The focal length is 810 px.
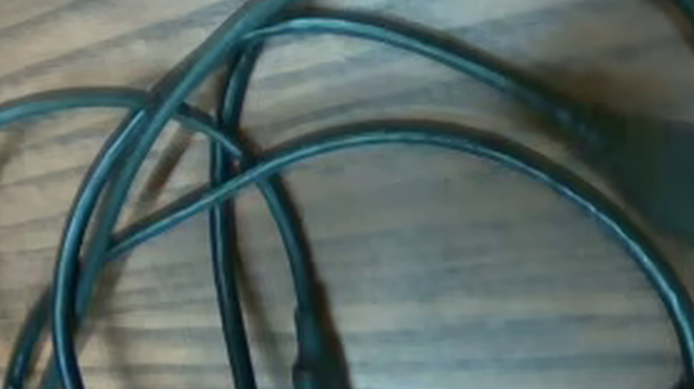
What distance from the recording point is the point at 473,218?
0.164 metres

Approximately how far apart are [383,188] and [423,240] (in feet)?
0.044

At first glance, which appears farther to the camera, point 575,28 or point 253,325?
point 253,325

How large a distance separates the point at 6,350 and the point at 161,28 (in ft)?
0.303

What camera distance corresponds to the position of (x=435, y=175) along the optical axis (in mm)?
163

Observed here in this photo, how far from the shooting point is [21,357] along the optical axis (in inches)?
7.50

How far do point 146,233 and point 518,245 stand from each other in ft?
0.255

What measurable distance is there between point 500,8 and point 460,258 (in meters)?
0.049

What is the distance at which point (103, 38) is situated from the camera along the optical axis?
16.9cm

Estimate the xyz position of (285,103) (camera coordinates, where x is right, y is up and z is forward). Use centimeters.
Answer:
(-1.3, 1.8, 16.5)

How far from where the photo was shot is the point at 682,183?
5.62 inches

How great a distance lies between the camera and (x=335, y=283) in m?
0.173

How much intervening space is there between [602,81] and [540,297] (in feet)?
0.143

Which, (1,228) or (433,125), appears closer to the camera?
(433,125)

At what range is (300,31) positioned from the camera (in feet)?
0.514

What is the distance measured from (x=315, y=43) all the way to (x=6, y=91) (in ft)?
0.238

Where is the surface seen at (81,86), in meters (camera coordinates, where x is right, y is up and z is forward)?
(-0.058, 0.024, 0.173)

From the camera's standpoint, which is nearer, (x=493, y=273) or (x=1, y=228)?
(x=493, y=273)

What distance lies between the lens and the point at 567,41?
15.2cm

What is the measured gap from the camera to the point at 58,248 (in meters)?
0.184

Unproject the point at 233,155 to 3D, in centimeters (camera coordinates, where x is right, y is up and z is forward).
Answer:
(-2.4, 0.8, 16.6)
